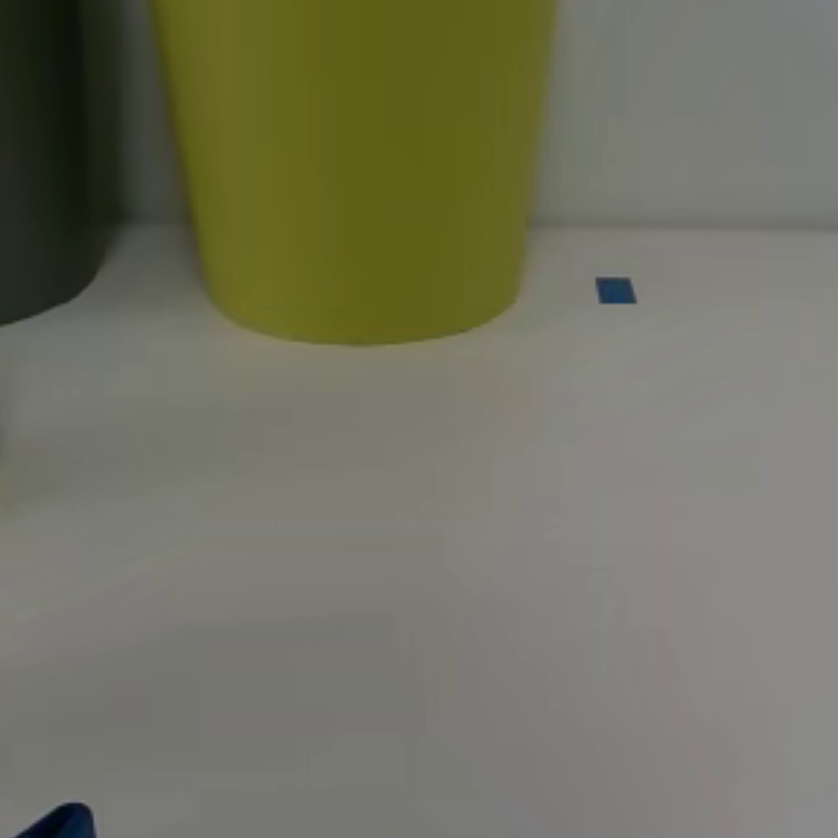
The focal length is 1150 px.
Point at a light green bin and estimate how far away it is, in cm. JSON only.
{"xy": [354, 36], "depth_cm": 44.6}
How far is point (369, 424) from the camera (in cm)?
45.9
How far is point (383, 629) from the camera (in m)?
0.346
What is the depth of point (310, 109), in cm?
46.3
